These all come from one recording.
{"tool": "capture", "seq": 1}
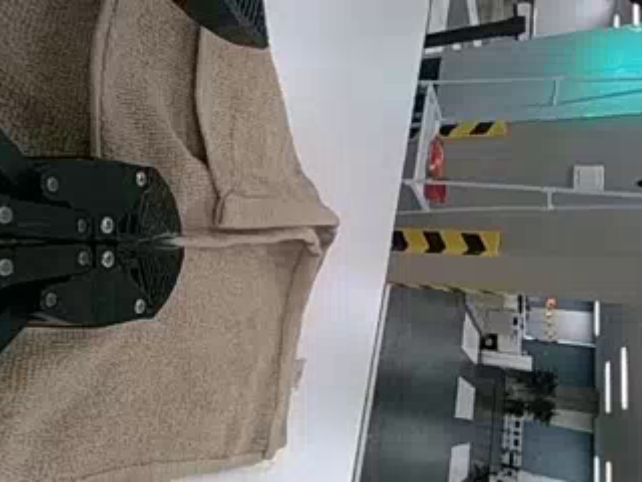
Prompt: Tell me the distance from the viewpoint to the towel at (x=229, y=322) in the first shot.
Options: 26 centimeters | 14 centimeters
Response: 26 centimeters

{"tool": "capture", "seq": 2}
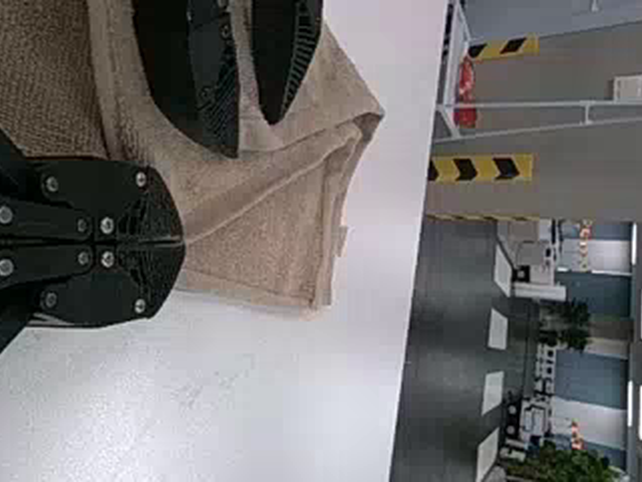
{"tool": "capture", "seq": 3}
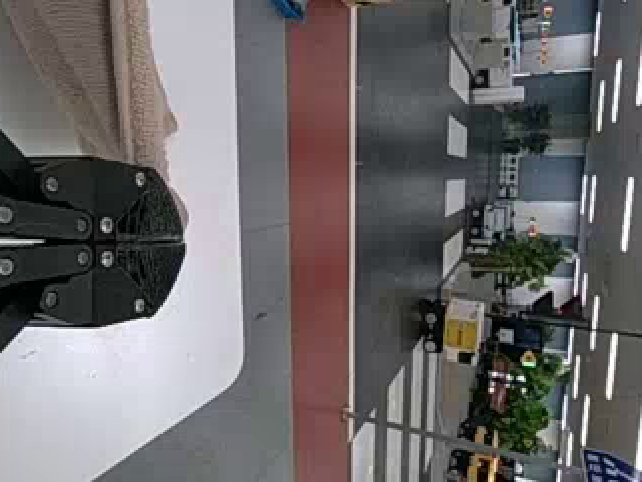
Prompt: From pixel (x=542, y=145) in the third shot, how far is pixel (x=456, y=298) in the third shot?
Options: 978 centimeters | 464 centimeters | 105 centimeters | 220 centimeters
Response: 978 centimeters

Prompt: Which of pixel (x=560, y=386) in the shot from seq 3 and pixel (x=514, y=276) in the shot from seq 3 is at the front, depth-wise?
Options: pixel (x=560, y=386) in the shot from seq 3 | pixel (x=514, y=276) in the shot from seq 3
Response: pixel (x=514, y=276) in the shot from seq 3

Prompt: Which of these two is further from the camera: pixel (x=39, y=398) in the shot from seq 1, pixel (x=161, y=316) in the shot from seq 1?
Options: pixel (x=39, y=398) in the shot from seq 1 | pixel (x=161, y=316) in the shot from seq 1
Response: pixel (x=161, y=316) in the shot from seq 1

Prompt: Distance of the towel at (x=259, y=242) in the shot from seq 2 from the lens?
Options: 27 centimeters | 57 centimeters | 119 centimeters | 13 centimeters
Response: 27 centimeters

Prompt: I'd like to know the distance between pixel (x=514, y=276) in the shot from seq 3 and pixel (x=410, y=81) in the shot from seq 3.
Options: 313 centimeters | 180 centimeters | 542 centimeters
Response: 542 centimeters

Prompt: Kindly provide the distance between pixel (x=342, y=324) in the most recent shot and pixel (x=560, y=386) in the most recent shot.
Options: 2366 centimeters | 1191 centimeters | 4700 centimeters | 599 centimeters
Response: 1191 centimeters

